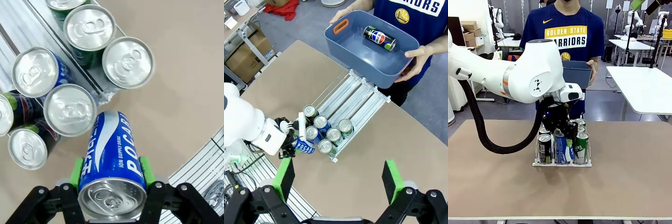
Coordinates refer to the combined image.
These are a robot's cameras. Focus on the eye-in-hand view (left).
Between the upright cans at (70, 109) and the blue can at (111, 154), the greater distance from the camera belongs to the upright cans.
Seen from the camera, the surface at (100, 131) lies further off than the surface at (77, 190) by about 2.2 inches.
The z-distance from the camera to the surface at (164, 73) is 12.2 inches.
The direct distance between the blue can at (111, 154) and the upright cans at (70, 109) works out to 2.6 inches.
The depth of the surface at (36, 56) is 5.9 inches.
In the real scene, the surface at (100, 131) and the surface at (61, 54) are separated by 7.4 inches, point to point.
The range from the camera to the surface at (61, 54) is 11.0 inches.
